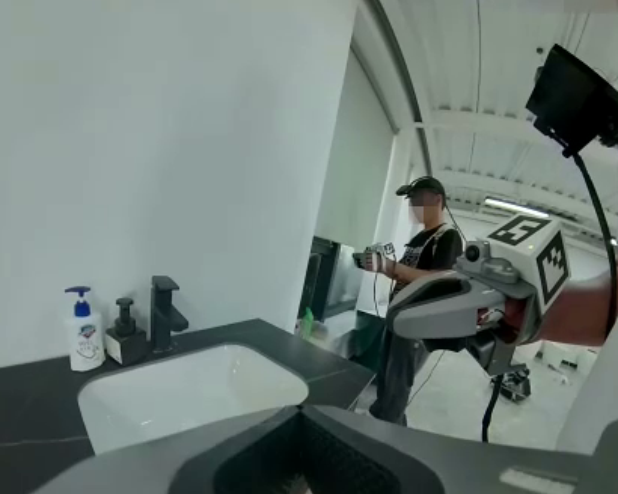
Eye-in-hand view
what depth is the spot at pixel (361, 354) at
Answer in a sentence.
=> The depth of the spot at pixel (361, 354) is 168.5 centimeters.
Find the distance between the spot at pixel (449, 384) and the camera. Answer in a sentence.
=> The distance from the camera to the spot at pixel (449, 384) is 178.6 centimeters.
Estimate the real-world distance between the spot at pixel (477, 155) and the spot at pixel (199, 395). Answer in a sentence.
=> Measured point to point, the spot at pixel (477, 155) and the spot at pixel (199, 395) are 365.5 centimeters apart.
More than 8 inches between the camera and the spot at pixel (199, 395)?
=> Yes.
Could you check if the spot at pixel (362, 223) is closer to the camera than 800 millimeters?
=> No.
